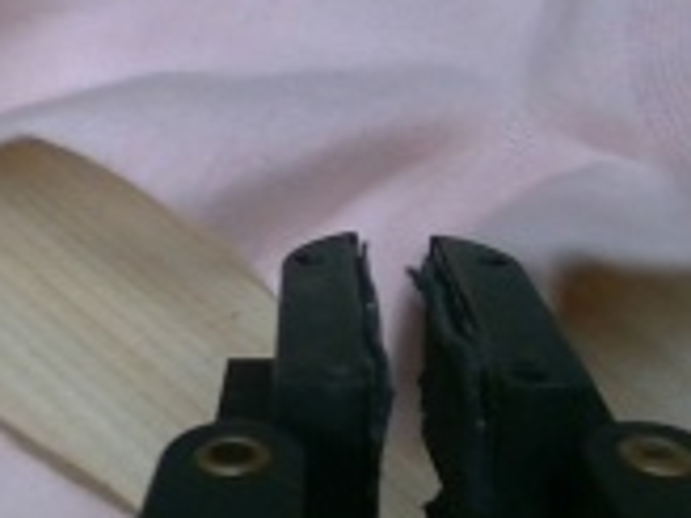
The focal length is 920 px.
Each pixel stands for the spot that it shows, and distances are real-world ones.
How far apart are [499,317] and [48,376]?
0.08 metres

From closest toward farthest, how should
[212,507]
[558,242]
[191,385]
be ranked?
[212,507], [558,242], [191,385]

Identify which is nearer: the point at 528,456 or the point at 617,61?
the point at 528,456

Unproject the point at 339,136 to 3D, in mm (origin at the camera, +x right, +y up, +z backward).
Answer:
(-1, 16, -120)

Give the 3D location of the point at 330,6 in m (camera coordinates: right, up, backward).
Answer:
(-0.002, 0.039, -0.142)

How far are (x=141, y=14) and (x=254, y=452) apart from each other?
0.10 metres

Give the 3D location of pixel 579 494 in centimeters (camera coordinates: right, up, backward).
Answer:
(1.8, -1.9, -7.3)

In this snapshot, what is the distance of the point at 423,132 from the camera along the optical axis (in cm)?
12.3

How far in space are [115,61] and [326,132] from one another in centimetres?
4.5

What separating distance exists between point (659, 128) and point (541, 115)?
0.02m

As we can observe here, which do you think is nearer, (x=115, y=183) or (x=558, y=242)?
(x=558, y=242)

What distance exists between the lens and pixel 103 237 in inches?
5.69

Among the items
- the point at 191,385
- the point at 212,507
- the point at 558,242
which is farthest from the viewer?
the point at 191,385

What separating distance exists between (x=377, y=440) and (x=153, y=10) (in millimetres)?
95

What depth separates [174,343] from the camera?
0.14 m

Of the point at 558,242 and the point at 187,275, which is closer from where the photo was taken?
the point at 558,242

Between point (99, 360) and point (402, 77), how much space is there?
0.06 m

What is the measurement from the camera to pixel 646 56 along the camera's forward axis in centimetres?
12.3

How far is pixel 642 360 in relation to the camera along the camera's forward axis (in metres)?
0.13

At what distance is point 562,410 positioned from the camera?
7.5 cm

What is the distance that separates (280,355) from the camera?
79 millimetres

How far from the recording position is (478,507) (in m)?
0.08

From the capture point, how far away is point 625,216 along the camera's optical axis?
0.12 m
